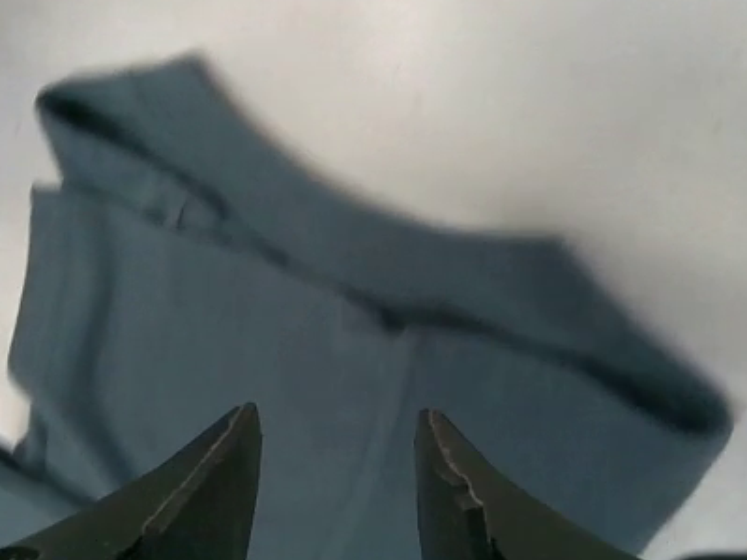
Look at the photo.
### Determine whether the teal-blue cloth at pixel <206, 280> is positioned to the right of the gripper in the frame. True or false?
false

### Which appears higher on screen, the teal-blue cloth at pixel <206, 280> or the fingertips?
the teal-blue cloth at pixel <206, 280>

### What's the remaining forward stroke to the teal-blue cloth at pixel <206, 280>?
roughly 10.9cm

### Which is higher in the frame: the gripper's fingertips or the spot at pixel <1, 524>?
the gripper's fingertips

